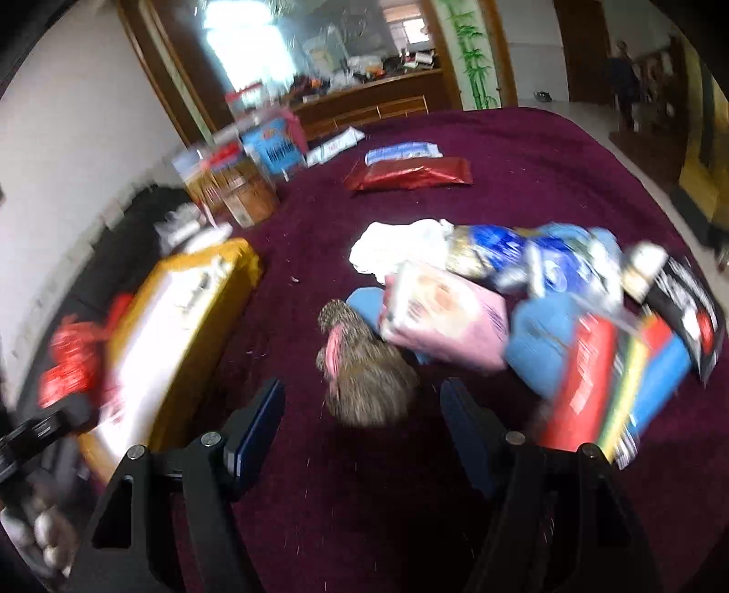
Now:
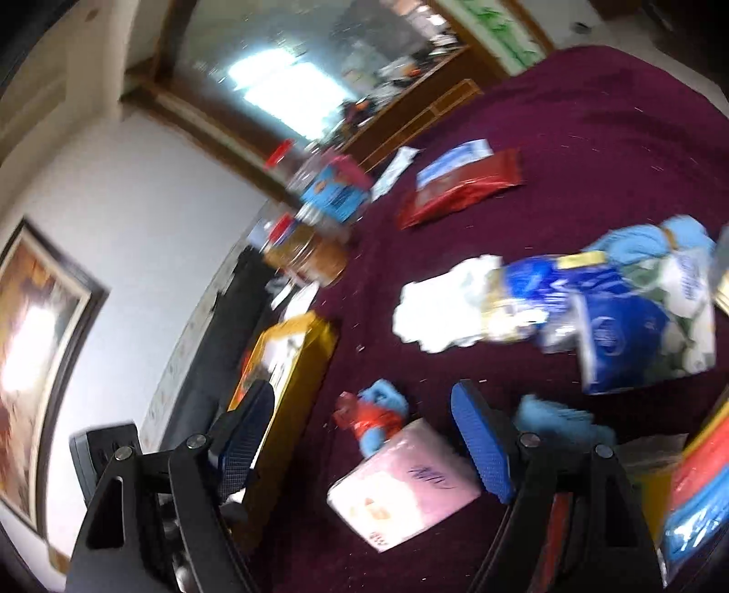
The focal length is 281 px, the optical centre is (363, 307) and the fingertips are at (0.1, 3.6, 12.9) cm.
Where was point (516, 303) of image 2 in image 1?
[480, 250]
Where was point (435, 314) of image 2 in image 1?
[396, 251]
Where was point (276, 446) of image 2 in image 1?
[190, 375]
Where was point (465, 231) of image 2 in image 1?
[414, 204]
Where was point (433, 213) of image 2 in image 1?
[383, 184]
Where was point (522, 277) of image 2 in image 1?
[485, 234]
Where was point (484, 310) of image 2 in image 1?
[453, 250]
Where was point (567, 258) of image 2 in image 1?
[520, 230]
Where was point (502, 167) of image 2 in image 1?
[456, 168]
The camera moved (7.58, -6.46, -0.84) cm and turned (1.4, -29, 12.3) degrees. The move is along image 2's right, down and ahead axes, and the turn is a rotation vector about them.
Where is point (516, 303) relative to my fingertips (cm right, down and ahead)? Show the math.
Match in image 1: (480, 250)
Lens distortion: noticeable, but triangulation still works here
Without the rotation = (480, 250) rotated by (-1.4, 29, -12.3) degrees = (688, 179)
Parallax in x = 688 - 516 = 172 px
Pixels from centre = 688 - 363 = 325 px
Depth = (focal length × move right - pixels from centre × move ahead) / parallax = (281 × 7.58 - 325 × (-0.84)) / 172 = (2129.98 - (-273)) / 172 = 2402.98 / 172 = 14.0 cm
Right of the camera ≈ 8.6 cm
Down from the camera ≈ -0.2 cm
Offset = (right, down, depth) - fingertips = (8.6, -0.2, 14.0) - (0.1, 3.6, 12.9) = (8.5, -3.8, 1.1) cm
Between the fingers? no
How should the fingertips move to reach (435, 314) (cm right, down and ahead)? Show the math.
Match in image 1: (396, 251)
Lens distortion: small
Without the rotation = (396, 251) rotated by (-1.4, 29, -12.3) degrees = (546, 223)
Parallax in x = 546 - 435 = 111 px
Pixels from centre = 546 - 363 = 183 px
Depth = (focal length × move right - pixels from centre × move ahead) / parallax = (281 × 7.58 - 183 × (-0.84)) / 111 = (2129.98 - (-153.72)) / 111 = 2283.7 / 111 = 20.6 cm
Right of the camera = (x - centre x) × depth / focal length = (435 - 363) × 20.6 / 281 = 5.3 cm
Down from the camera = (y - centre y) × depth / focal length = (314 - 307) × 20.6 / 281 = 0.5 cm
Offset = (right, down, depth) - fingertips = (5.3, 0.5, 20.6) - (0.1, 3.6, 12.9) = (5.2, -3.1, 7.7) cm
Between the fingers? no
